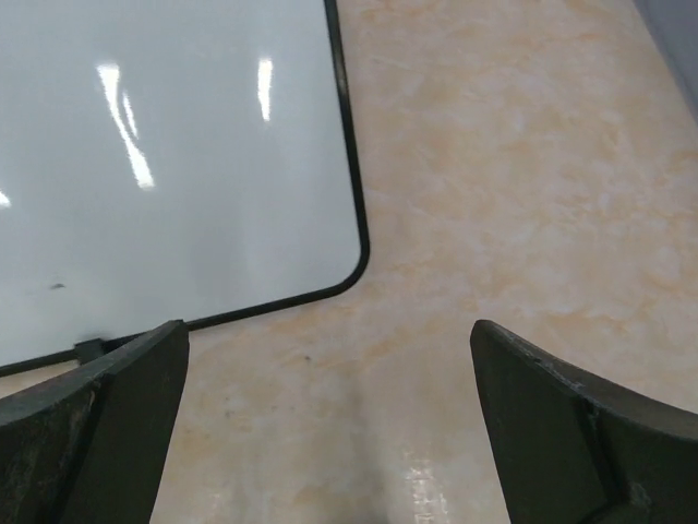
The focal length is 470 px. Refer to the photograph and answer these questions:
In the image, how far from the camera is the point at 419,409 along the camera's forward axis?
0.262 meters

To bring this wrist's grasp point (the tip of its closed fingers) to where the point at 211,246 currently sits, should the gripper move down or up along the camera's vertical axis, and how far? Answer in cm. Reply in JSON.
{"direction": "up", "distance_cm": 2.9}

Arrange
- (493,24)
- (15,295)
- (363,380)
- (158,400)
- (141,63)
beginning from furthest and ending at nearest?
1. (493,24)
2. (363,380)
3. (15,295)
4. (141,63)
5. (158,400)

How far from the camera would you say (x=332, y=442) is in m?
0.251

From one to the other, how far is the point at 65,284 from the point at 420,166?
0.227 meters

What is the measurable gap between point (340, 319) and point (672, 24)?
423 mm

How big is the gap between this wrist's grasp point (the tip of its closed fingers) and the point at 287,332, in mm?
131

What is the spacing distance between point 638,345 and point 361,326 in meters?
0.170

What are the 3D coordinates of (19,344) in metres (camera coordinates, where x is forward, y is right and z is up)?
(0.228, -0.163, -0.041)

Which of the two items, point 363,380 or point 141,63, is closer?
point 141,63

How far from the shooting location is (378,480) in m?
0.245

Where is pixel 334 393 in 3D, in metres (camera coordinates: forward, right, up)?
(0.262, -0.008, -0.073)

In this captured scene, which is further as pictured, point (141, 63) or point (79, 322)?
point (79, 322)

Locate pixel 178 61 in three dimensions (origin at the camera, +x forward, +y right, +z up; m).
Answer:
(0.201, -0.073, 0.086)

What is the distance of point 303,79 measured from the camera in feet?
0.703

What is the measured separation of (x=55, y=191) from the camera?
208 mm

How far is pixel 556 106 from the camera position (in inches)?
14.21

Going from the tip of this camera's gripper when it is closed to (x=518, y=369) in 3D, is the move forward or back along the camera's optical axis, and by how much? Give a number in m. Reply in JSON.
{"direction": "back", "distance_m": 0.039}

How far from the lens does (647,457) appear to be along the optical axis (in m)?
0.065

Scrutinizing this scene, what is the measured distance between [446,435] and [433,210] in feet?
0.465

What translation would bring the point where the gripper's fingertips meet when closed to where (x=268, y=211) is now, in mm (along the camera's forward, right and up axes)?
(84, -34, 47)

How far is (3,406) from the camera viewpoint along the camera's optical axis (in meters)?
0.075

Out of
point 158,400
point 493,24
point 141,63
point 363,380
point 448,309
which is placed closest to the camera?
point 158,400

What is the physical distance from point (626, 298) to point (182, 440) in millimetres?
279

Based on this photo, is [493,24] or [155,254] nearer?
[155,254]

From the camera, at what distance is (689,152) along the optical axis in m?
0.353

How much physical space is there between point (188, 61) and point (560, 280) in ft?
0.811
